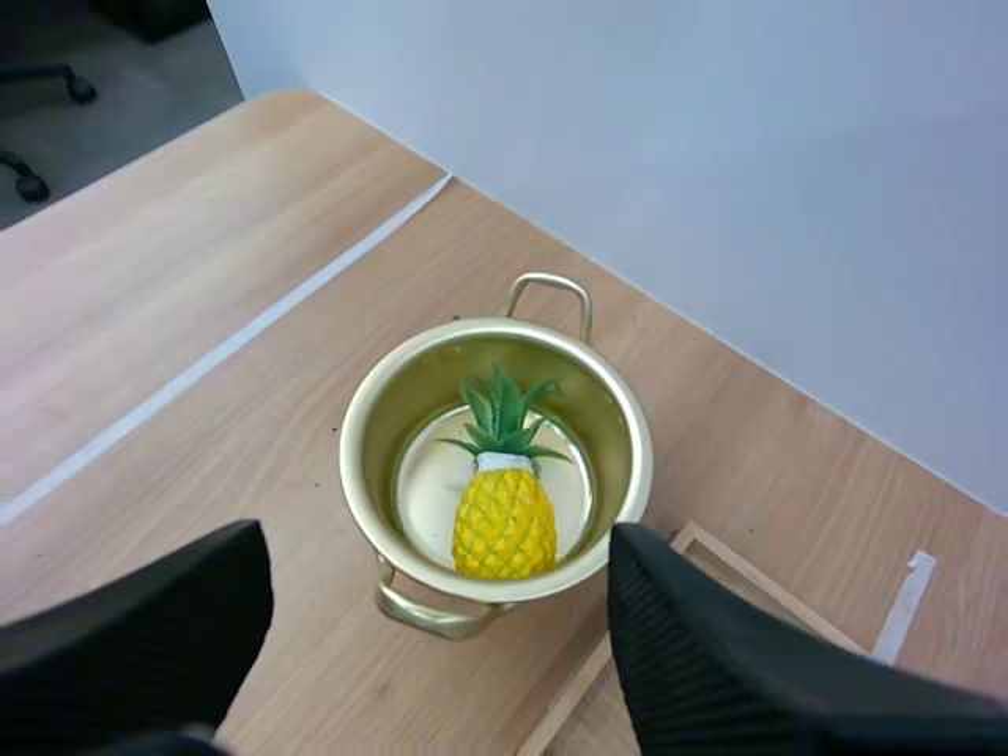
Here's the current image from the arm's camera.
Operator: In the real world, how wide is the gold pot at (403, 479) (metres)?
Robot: 0.163 metres
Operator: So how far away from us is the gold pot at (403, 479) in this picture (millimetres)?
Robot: 379 millimetres
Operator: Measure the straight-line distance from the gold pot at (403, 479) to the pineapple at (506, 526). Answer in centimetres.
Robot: 9.1 centimetres
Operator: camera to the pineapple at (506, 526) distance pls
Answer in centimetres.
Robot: 31.6 centimetres
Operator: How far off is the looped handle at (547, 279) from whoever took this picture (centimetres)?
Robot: 36.6 centimetres
